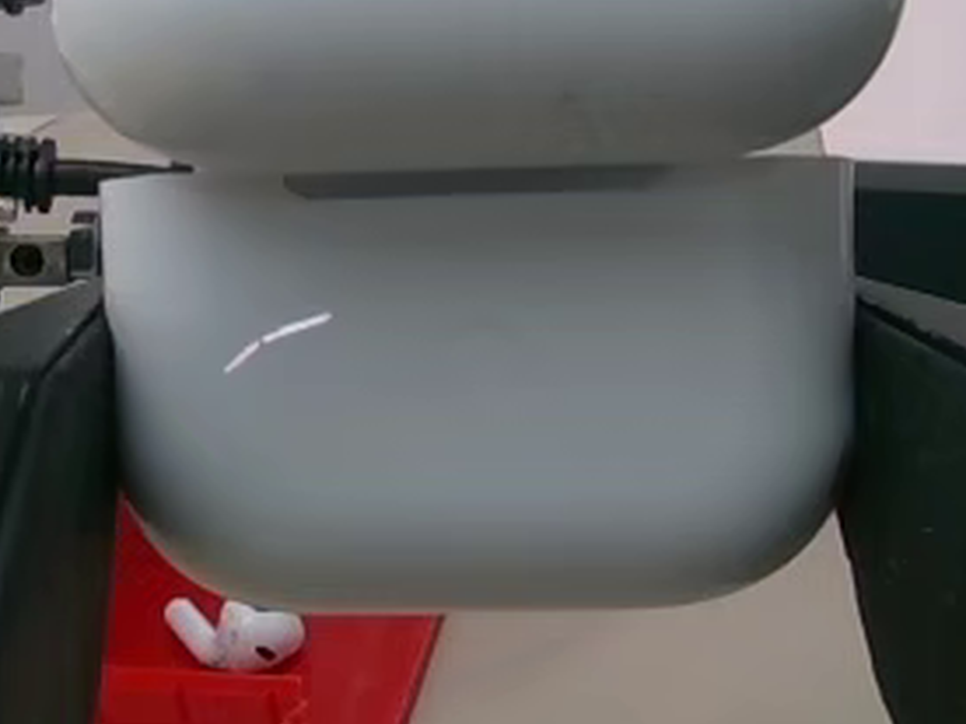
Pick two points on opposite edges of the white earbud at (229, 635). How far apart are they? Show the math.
True size: about 2.4 cm
Edges: (174, 632), (304, 641)
Size in pixels = sqrt((304 - 174)^2 + (641 - 632)^2) = 130 px
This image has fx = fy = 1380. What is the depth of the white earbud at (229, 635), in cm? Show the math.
Depth = focal length * true size / size in pixels = 1380 * 2.4 / 130 = 25.5 cm
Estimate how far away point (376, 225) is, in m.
0.086
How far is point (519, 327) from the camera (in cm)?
8.6
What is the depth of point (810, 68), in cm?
7.6
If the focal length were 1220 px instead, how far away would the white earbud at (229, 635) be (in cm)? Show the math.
Depth = focal length * true size / size in pixels = 1220 * 2.4 / 130 = 22.5 cm
